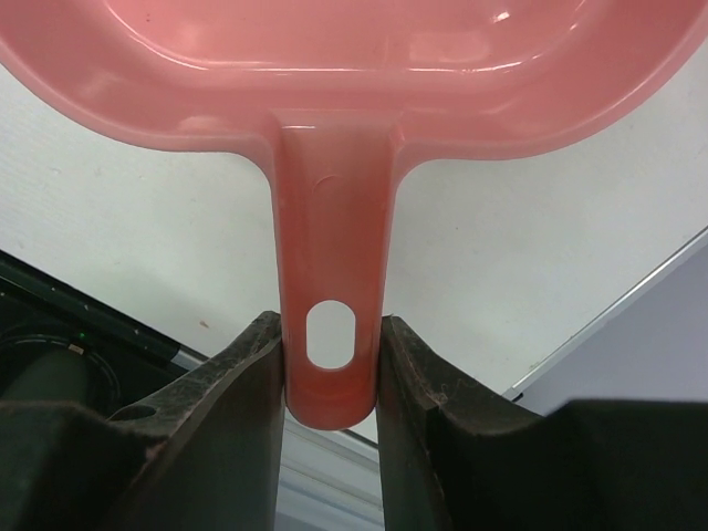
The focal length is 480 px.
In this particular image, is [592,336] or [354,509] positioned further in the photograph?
[354,509]

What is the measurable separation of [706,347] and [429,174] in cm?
24.2

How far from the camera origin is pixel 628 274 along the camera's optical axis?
0.296 m

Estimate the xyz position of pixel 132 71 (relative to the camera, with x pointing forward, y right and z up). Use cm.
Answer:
(10.5, -5.0, 4.3)

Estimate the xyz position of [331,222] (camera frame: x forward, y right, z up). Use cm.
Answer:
(10.5, -0.5, 0.9)

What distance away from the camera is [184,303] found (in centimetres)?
25.2

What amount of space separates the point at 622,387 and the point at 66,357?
1.160 feet

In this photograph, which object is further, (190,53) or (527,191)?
(527,191)

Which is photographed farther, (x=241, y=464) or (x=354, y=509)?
(x=354, y=509)

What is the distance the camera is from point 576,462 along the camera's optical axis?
3.5 cm

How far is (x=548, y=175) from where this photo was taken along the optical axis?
251 mm

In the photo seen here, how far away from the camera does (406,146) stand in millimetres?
98

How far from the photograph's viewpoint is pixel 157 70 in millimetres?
108

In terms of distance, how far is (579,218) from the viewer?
26.8cm

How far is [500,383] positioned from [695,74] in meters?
0.205

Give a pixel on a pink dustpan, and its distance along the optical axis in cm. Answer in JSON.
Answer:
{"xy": [316, 66], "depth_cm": 11.0}

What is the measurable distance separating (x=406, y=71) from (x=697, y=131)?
22.2 cm

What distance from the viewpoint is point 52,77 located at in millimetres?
90
